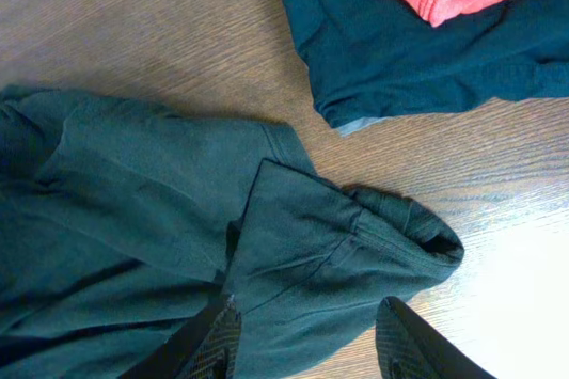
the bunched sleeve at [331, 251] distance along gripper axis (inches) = 6.3
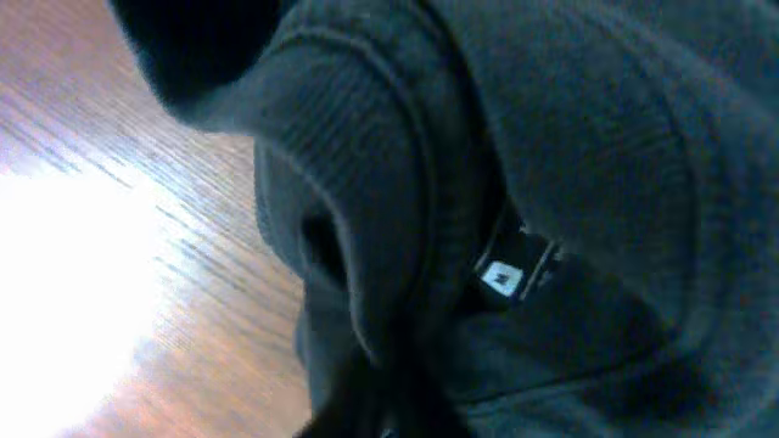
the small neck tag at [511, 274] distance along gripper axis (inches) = 1.6
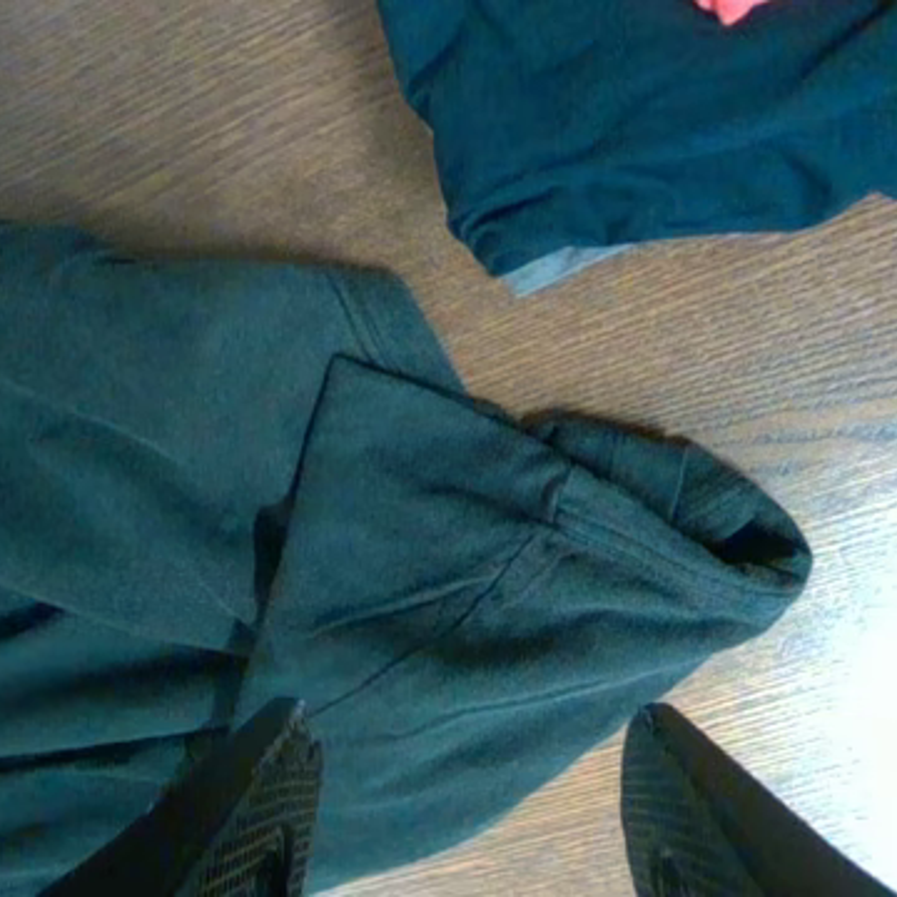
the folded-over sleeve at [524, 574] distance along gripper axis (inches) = 6.4
